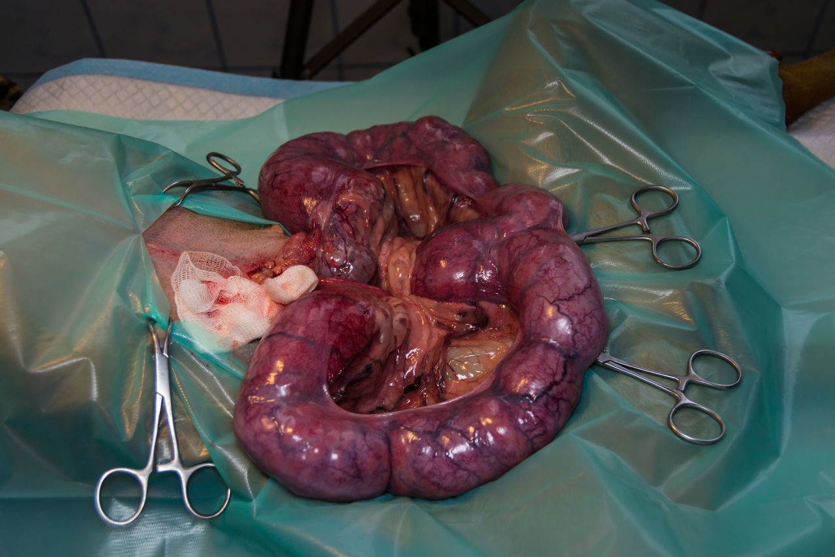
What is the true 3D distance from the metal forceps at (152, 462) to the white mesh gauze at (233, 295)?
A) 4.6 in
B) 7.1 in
A
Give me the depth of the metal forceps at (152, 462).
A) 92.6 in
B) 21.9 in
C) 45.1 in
B
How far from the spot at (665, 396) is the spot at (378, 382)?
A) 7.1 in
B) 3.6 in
A
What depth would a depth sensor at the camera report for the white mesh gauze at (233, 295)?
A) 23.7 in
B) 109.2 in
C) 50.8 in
A
